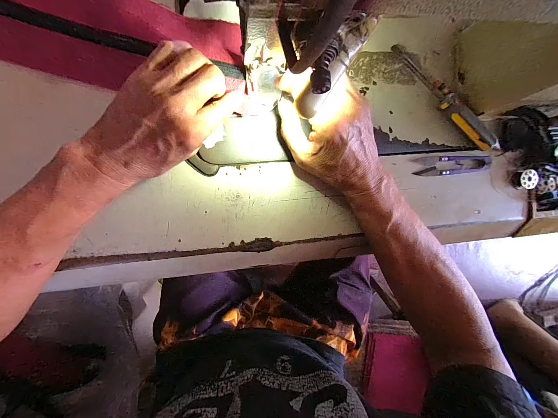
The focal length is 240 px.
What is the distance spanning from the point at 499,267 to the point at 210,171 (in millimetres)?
1632

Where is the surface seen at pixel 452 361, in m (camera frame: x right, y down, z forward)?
(0.180, 0.159, 0.246)

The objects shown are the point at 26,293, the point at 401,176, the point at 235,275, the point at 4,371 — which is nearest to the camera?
the point at 26,293

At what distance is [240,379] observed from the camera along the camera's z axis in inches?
10.76

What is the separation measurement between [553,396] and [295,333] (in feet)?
2.600

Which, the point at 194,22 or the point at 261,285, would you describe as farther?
the point at 261,285

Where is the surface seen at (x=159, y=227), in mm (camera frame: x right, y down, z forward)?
(-126, 20, 251)

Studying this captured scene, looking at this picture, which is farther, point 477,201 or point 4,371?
point 4,371

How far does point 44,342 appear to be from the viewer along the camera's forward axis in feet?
1.857

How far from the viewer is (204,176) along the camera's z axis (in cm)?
25.5

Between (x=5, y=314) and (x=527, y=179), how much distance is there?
0.580m

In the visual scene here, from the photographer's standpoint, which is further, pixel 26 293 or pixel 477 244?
pixel 477 244

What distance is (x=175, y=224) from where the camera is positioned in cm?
25.4

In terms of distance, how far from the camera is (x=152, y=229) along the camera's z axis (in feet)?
0.823

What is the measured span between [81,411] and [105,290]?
0.301 m

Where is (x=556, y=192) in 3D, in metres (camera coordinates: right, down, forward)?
(0.370, -0.022, 0.317)

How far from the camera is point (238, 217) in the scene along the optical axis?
26.4cm

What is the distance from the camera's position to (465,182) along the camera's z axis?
30.2 cm

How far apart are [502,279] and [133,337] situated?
171.0cm

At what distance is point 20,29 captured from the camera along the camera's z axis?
0.748ft

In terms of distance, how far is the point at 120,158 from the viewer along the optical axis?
0.193m

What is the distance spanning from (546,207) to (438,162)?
17.3 cm

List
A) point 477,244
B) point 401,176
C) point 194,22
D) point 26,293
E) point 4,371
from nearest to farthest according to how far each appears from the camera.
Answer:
point 26,293, point 194,22, point 401,176, point 4,371, point 477,244
